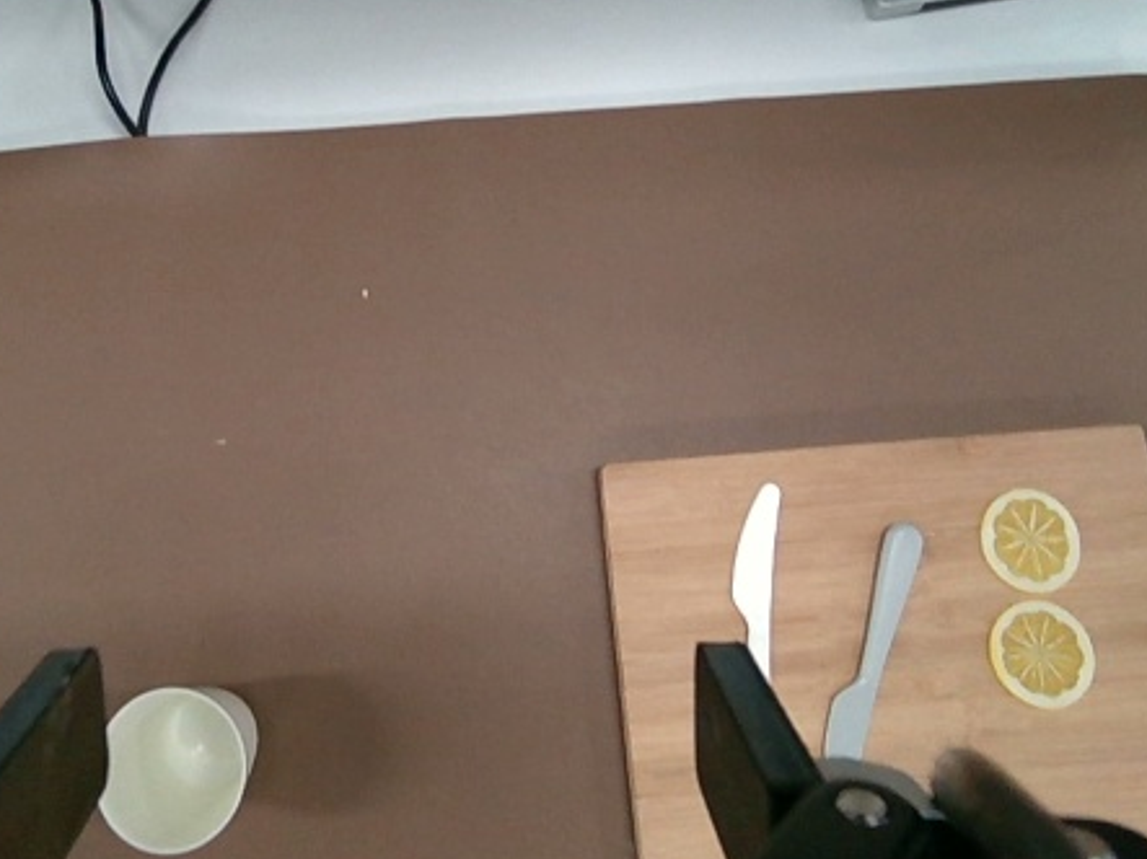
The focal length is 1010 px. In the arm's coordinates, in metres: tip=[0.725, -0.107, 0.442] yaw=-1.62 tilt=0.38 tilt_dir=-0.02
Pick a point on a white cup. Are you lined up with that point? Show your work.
White cup: pixel (179, 743)
Where the gripper would land: (452, 593)
Offset right in the picture ≈ -0.149 m
Offset up in the picture ≈ -0.076 m
Picture right, in the arm's axes = (cos(yaw), sin(yaw)) = (cos(-1.62), sin(-1.62)) = (-0.049, -0.999)
Picture up, in the arm's axes = (-sin(yaw), cos(yaw)) = (0.999, -0.049)
Move = offset right * picture right + offset up * picture up = -0.149 * (-0.049, -0.999) + (-0.076) * (0.999, -0.049) = (-0.069, 0.153) m
Target = tip + move = (0.725, -0.107) + (-0.069, 0.153) = (0.656, 0.046) m
Length of the move = sqrt((-0.069)^2 + 0.153^2) = 0.168 m
Lined up (within 0.02 m)? 0.168 >= 0.02, so no
